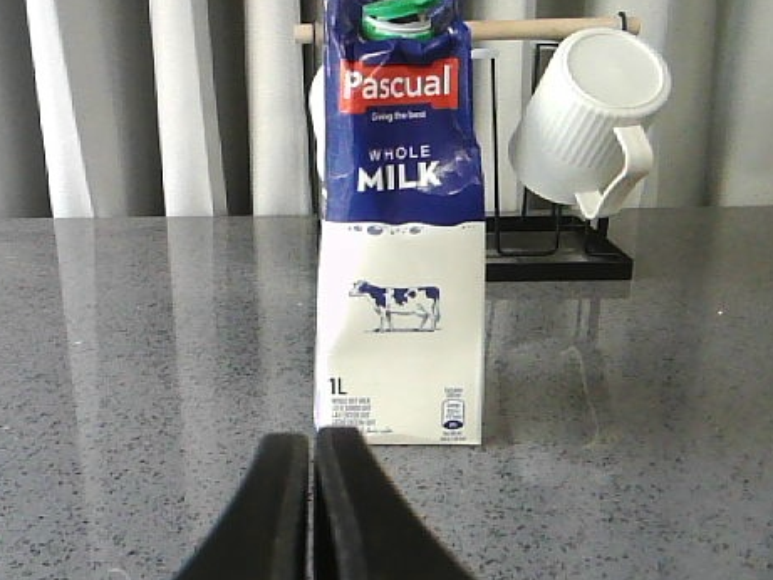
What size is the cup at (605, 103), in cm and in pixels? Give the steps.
Physical size ≈ 11.7 cm
Edge pixels: (556, 202), (638, 38)
Size in pixels = sqrt((638 - 556)^2 + (202 - 38)^2) = 183 px
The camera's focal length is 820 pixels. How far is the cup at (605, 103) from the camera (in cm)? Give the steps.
Depth = focal length * physical size / size in pixels = 820 * 11.7 / 183 = 52.4 cm
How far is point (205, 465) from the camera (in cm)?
36.3
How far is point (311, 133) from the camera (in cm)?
74.1
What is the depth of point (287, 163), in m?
0.750
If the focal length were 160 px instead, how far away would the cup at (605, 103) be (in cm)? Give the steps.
Depth = focal length * physical size / size in pixels = 160 * 11.7 / 183 = 10.2 cm
